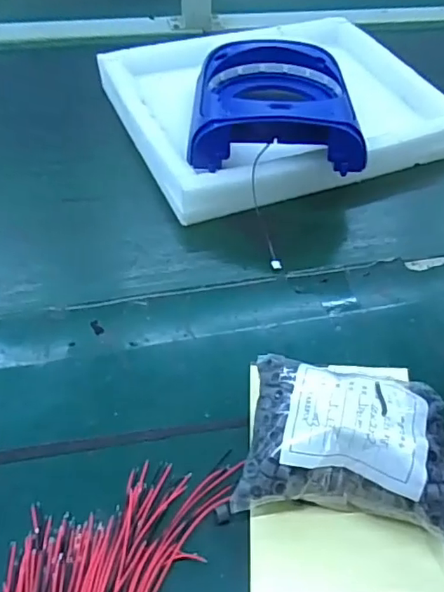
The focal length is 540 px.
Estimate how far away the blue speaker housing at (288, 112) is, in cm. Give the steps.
Endpoints: (188, 141), (366, 143)
Actual span ≈ 18.5 cm
Apparent span = √((366 - 188)² + (143 - 141)²) = 178 px
Depth = focal length · actual span / apparent span = 540 · 18.5 / 178 = 56.1 cm
